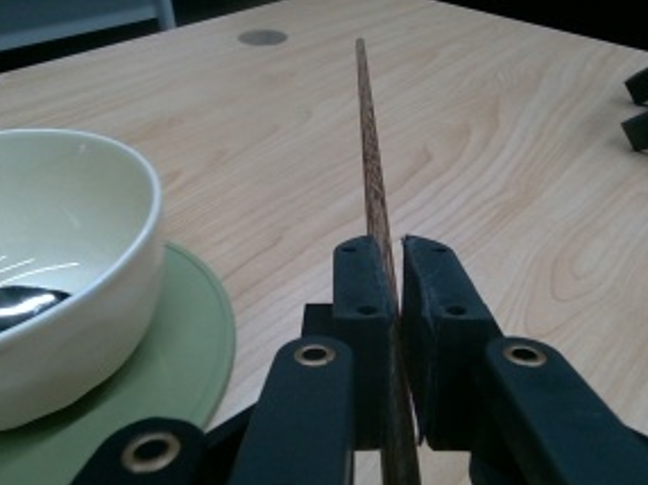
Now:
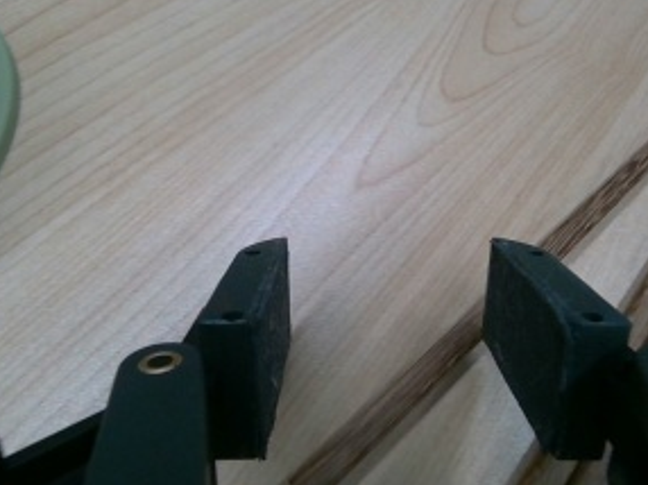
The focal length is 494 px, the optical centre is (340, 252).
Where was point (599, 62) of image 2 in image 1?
[640, 308]
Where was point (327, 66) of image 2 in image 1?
hidden
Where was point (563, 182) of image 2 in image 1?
[626, 407]
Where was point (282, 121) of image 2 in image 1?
hidden
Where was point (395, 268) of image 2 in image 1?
hidden
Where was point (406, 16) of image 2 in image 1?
[492, 270]
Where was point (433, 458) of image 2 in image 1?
out of view
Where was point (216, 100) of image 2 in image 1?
hidden
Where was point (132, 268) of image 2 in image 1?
hidden
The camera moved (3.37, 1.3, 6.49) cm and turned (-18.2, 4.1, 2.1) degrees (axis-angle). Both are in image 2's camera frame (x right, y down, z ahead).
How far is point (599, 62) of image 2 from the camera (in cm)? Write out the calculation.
Same point in image 1: (640, 308)
Lens distortion: small
Without the rotation = (640, 308) rotated by (18.2, -4.1, -2.1) degrees = (597, 140)
Parallax in y = 140 - 62 = 78 px
Pixels from centre = 140 - 252 = -112 px
Depth = (focal length * move down - pixels from centre * move ahead) / parallax = (494 * 1.3 - (-112) * 6.49) / 78 = (642.2 - (-726.88)) / 78 = 1369.08 / 78 = 17.6 cm
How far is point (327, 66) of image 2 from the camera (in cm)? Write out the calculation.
Same point in image 1: hidden, so can't triangulate
Depth: about 16.0 cm
